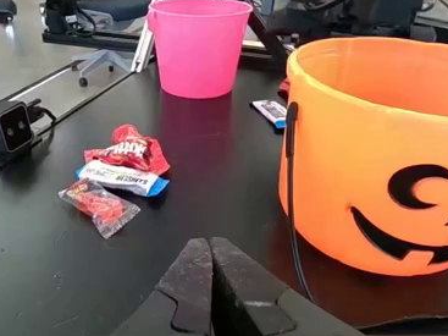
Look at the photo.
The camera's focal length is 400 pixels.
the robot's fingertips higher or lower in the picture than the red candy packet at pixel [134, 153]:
Lower.
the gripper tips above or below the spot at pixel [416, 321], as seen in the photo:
Above.
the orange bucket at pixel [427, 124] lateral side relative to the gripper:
Right.
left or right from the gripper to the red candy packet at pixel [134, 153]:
Left.
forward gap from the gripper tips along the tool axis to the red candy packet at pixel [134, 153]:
0.29 m.
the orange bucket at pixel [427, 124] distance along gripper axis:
0.11 m.
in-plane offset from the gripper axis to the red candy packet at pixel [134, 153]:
Left by 0.04 m, down by 0.05 m.
